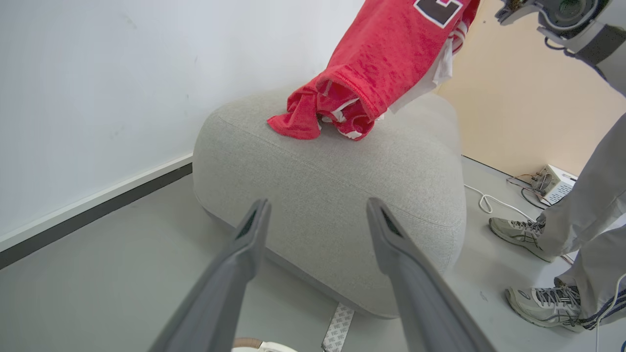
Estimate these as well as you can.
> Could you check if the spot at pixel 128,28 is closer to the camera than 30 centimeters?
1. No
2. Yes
1
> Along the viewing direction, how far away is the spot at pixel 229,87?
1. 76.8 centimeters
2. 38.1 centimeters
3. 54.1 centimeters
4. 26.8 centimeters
1
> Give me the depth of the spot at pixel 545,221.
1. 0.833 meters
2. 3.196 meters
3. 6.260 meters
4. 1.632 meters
1
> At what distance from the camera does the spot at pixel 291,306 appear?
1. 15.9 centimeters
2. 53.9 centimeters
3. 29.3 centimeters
2
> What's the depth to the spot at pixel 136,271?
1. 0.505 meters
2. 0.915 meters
1
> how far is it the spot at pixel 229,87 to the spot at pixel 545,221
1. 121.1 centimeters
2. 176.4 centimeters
1
